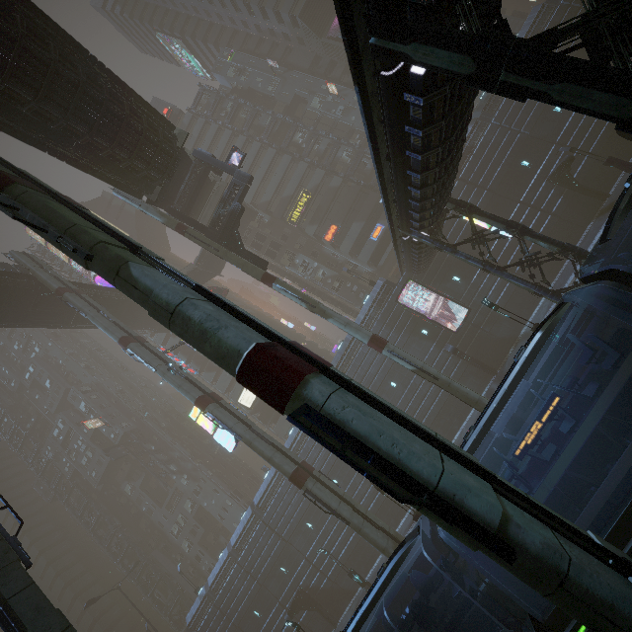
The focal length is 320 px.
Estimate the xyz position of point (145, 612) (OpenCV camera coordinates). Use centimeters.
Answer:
(-3531, 6151, 6550)

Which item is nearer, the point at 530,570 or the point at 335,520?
the point at 530,570

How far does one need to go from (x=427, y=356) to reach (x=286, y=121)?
4242 cm

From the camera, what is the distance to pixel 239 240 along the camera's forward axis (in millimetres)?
25156

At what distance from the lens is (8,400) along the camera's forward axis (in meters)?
68.8

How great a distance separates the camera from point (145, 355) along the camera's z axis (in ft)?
84.6

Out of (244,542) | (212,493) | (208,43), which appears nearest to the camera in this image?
(244,542)

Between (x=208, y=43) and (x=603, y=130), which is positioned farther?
(x=208, y=43)

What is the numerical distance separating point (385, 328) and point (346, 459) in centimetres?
2918

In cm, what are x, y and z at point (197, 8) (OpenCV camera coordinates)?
(-2179, -5634, 5788)

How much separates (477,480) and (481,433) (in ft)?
15.1

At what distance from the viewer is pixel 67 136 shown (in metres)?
17.5

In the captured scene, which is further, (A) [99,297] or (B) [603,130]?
(A) [99,297]

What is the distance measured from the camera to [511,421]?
1788cm

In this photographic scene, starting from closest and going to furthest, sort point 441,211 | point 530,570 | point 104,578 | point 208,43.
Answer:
point 530,570 < point 441,211 < point 208,43 < point 104,578

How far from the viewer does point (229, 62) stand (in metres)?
55.6

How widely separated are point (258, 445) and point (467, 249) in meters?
26.0

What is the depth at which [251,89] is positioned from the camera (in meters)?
54.9

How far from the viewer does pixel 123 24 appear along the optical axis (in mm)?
70438

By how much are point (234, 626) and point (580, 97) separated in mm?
51322

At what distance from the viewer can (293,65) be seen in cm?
5344

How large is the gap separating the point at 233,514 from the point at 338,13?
6186 cm

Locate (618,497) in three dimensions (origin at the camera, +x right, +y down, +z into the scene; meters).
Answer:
(7.61, 4.55, 7.94)
